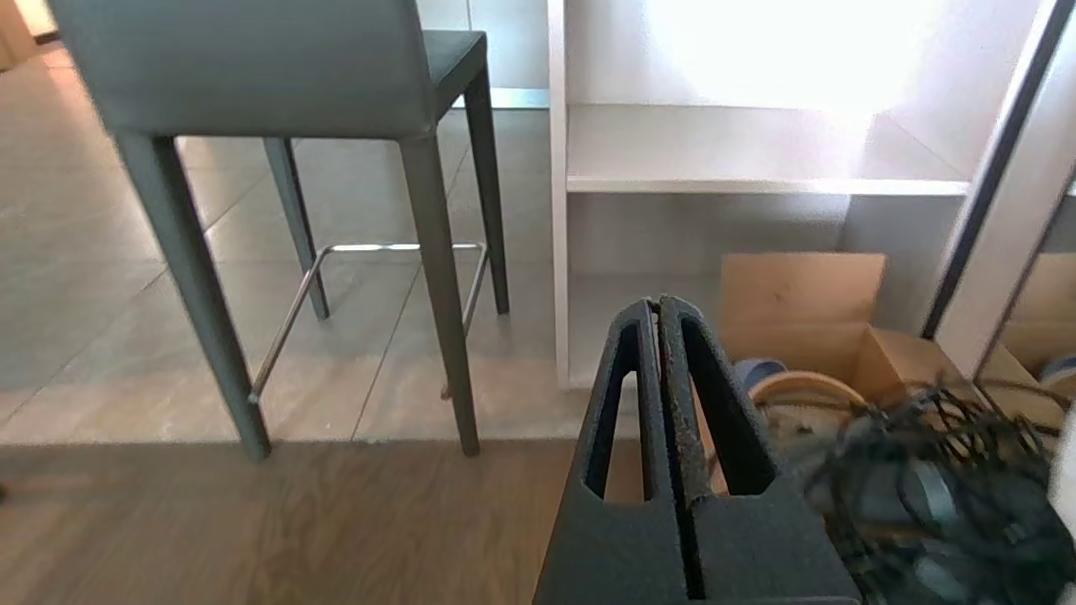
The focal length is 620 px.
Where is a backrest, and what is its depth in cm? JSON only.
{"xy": [223, 64], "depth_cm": 65.5}
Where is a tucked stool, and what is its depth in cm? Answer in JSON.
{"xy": [274, 66], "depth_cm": 65.8}
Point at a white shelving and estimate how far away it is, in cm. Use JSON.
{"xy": [646, 149], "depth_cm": 88.1}
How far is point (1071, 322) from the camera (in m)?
0.983
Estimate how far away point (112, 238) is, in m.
1.578
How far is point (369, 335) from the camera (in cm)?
128.3
